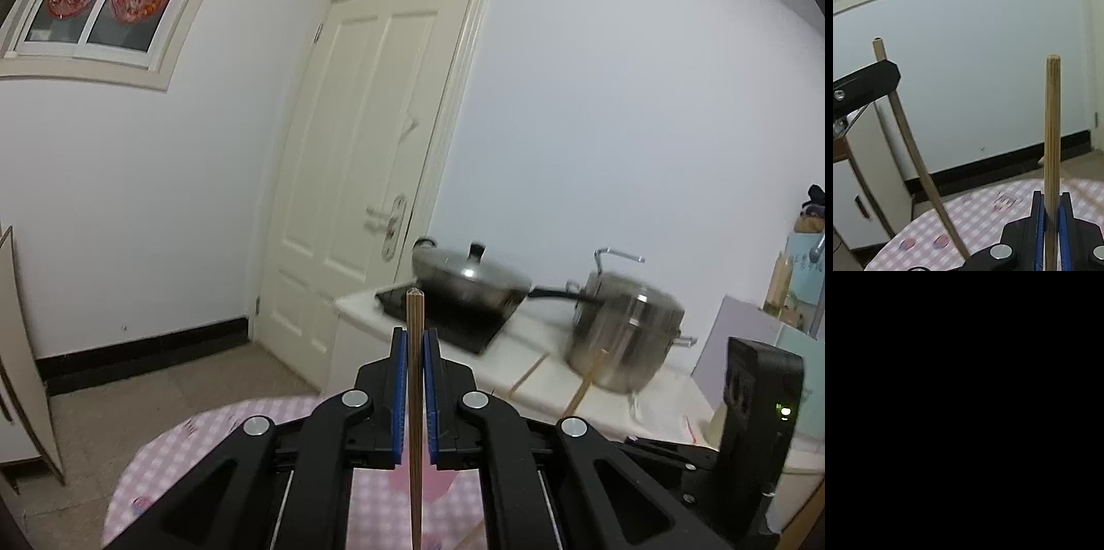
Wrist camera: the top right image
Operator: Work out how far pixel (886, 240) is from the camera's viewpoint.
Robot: 120.5 cm
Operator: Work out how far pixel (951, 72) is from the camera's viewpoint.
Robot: 156.4 cm
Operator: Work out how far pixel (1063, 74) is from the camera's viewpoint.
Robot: 161.4 cm
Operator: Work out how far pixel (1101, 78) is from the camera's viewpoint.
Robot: 145.5 cm
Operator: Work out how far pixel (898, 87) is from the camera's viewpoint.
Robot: 157.4 cm
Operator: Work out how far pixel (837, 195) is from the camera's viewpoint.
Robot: 108.7 cm
